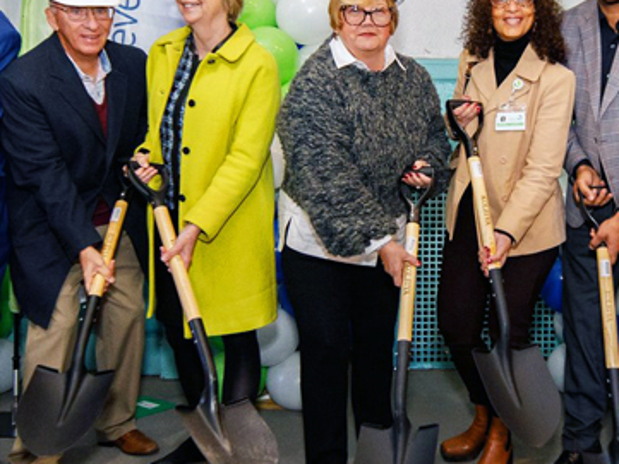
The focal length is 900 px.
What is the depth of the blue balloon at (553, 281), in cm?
356.6
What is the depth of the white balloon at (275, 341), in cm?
363.5
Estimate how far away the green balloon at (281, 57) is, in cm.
348.8
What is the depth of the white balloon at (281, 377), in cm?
364.1
